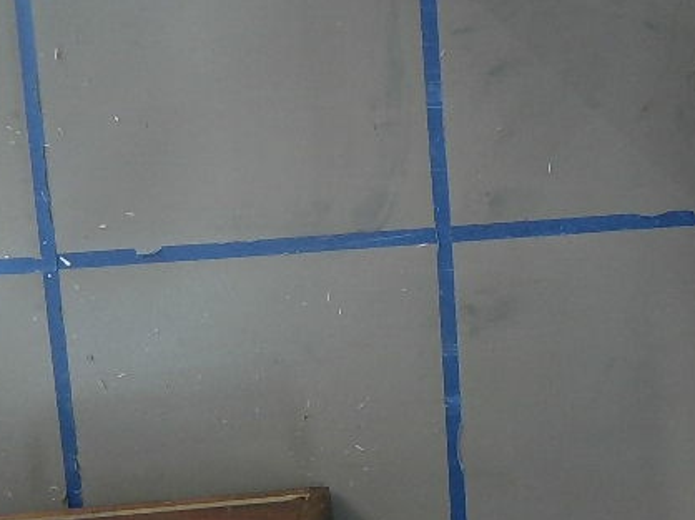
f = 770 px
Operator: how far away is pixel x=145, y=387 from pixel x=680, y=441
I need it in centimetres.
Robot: 33.5 centimetres
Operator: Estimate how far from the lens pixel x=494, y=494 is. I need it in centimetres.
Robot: 48.0 centimetres
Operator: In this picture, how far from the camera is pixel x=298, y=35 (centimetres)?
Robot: 46.3 centimetres
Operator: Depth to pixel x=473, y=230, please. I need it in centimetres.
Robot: 46.7 centimetres
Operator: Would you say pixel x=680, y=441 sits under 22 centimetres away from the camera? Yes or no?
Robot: no
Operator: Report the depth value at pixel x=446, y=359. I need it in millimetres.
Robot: 475 millimetres
